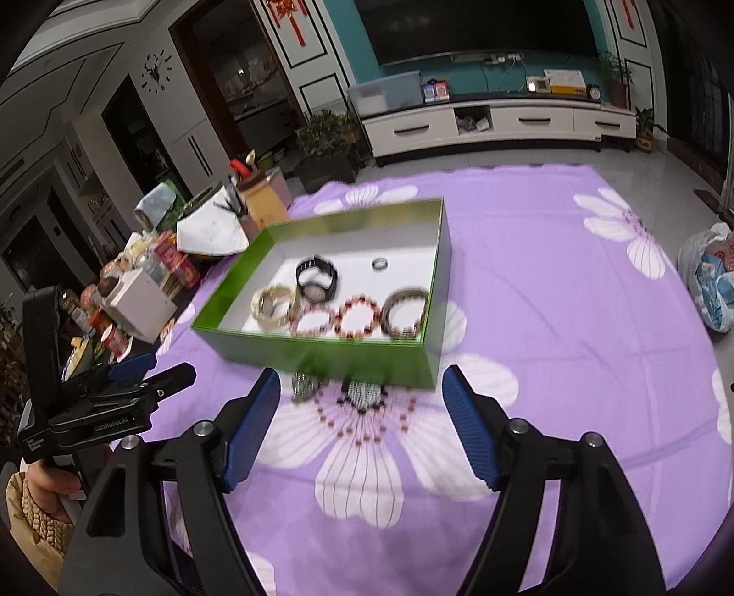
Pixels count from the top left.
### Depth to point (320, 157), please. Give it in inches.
about 69.0 inches

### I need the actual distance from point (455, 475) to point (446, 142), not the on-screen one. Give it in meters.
about 1.873 meters

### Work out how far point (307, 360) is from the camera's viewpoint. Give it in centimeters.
about 25.1 centimeters

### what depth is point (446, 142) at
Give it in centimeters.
about 158.1 centimeters

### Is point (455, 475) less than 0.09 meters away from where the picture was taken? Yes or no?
no

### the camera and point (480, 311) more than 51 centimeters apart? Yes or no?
no

